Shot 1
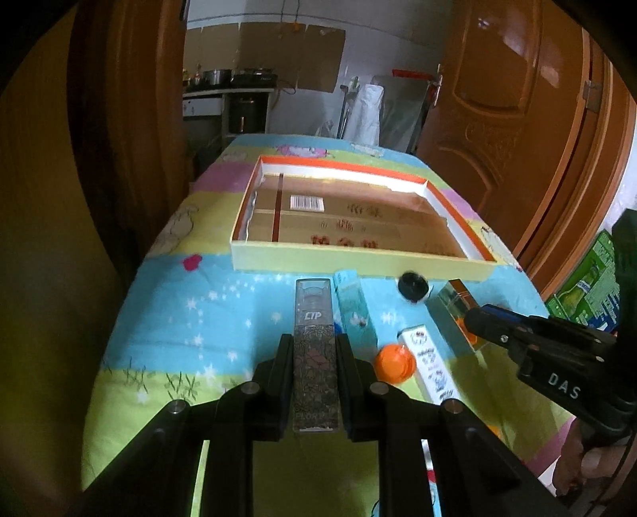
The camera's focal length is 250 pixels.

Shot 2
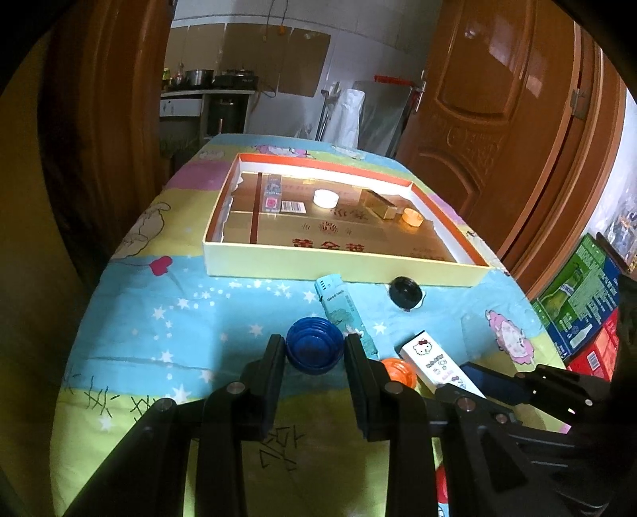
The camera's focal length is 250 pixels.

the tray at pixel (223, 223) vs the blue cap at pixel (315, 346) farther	the tray
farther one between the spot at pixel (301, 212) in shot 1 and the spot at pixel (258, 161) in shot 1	the spot at pixel (258, 161) in shot 1
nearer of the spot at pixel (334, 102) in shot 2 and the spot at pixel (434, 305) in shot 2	the spot at pixel (434, 305) in shot 2
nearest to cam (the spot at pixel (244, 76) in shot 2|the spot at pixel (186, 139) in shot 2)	the spot at pixel (244, 76) in shot 2
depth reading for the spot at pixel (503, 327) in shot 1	11.9 centimetres
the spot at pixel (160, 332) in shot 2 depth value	13.4 centimetres
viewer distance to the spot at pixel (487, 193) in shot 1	64.2 centimetres
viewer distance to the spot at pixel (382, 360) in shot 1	16.2 centimetres
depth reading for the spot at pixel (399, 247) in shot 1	27.1 centimetres
